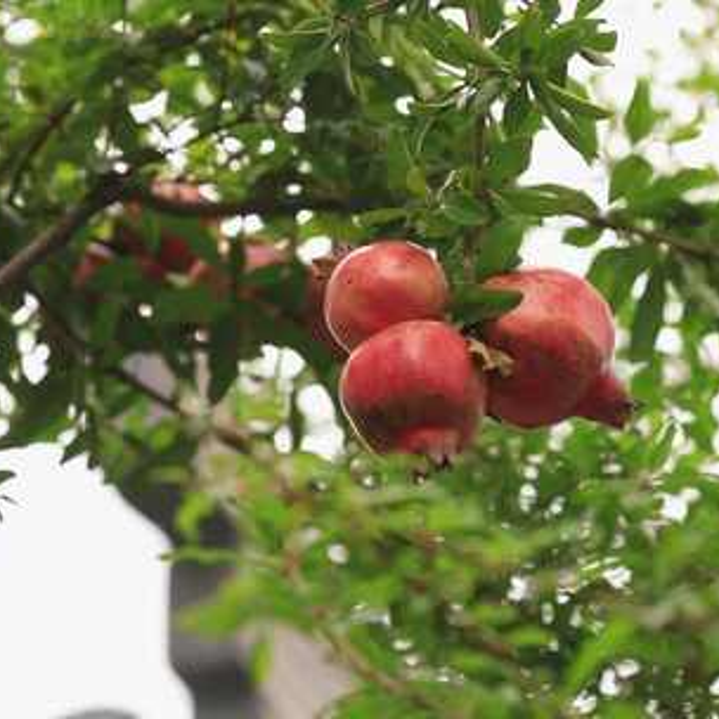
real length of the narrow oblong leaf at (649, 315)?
0.06 m
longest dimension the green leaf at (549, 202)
0.05 m
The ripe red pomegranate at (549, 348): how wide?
0.08 m
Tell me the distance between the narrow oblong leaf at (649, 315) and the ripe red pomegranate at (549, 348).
0.27 m
